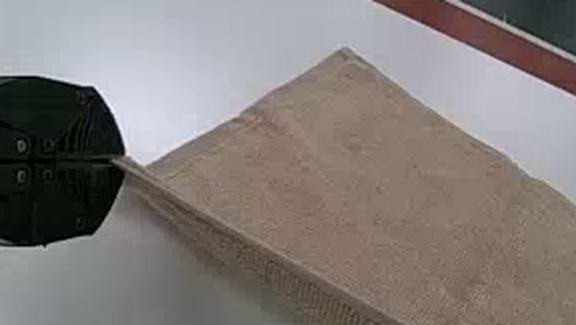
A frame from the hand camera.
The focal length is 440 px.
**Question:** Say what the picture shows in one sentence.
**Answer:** A black gripper at the left pinches the corner of a beige cloth spread over a pale, smooth surface.

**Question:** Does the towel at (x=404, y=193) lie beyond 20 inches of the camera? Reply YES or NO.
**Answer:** NO.

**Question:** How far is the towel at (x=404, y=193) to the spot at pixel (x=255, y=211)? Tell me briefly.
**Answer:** They're about 4.6 inches apart.

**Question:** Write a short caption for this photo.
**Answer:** Gripper holding a beige cloth

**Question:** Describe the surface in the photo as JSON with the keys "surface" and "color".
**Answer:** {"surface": "smooth, flat surface", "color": "white or light grey"}

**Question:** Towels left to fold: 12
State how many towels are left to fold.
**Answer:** There are 12 towels left to fold.

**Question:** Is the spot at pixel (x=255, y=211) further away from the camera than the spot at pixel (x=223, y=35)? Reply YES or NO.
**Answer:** NO.

